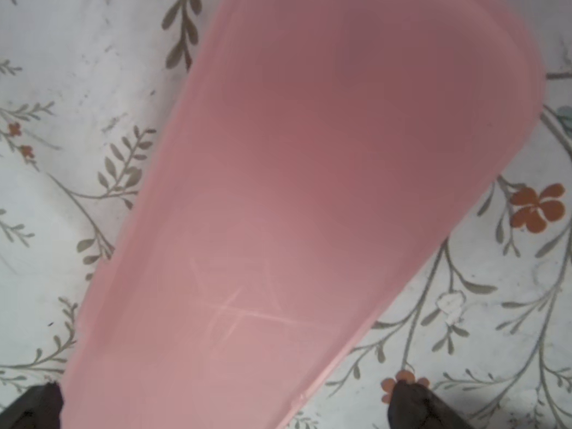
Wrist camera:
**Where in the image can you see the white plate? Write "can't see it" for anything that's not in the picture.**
can't see it

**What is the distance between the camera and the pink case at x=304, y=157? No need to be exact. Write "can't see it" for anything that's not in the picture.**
The range from the camera to the pink case at x=304, y=157 is 10 cm.

